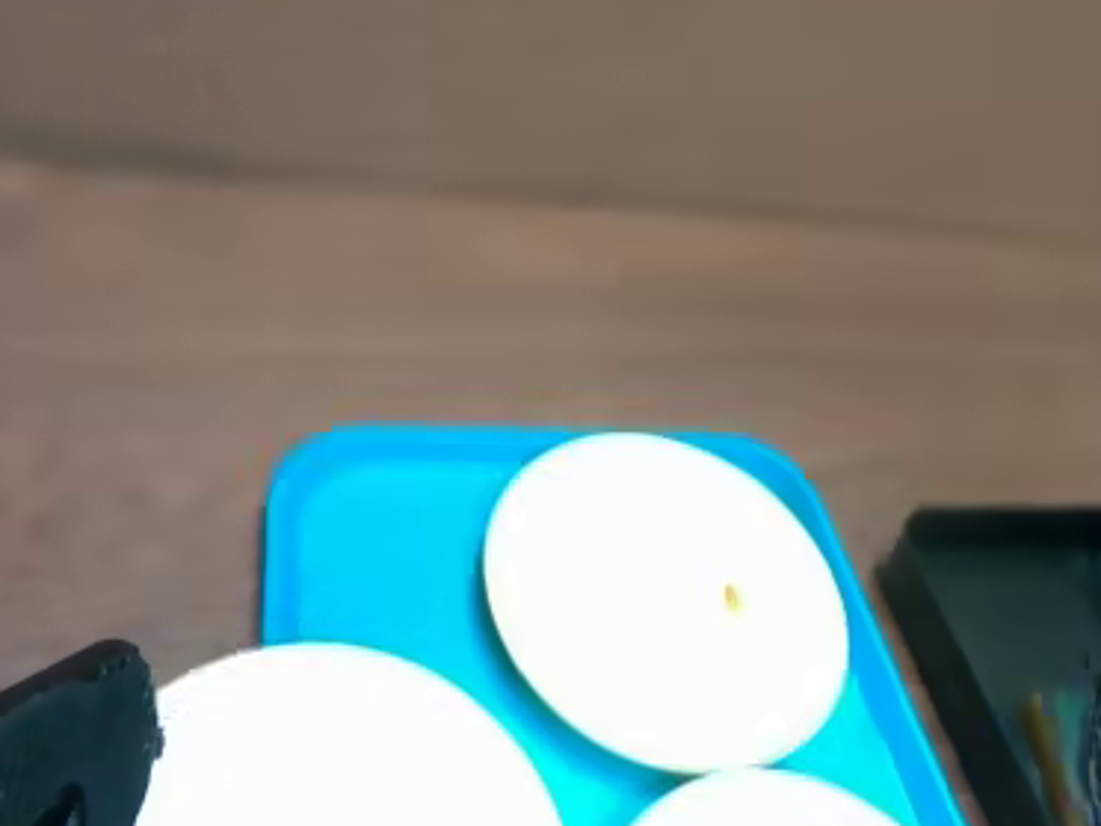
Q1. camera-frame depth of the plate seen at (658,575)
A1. ~49.8 cm

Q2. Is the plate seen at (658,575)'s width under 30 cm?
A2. yes

